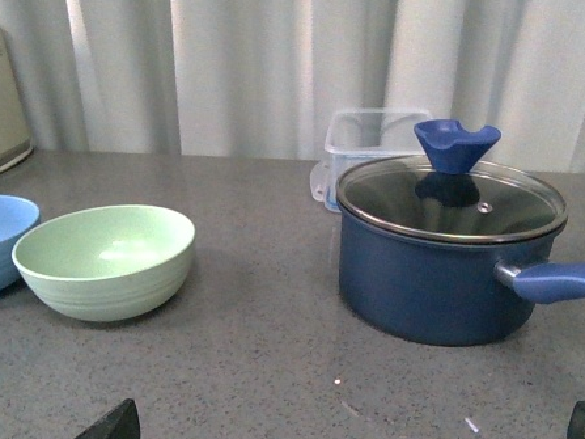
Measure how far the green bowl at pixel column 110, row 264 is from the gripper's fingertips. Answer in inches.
16.2 in
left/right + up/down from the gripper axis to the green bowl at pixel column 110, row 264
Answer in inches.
left by 7.1 in and down by 5.5 in
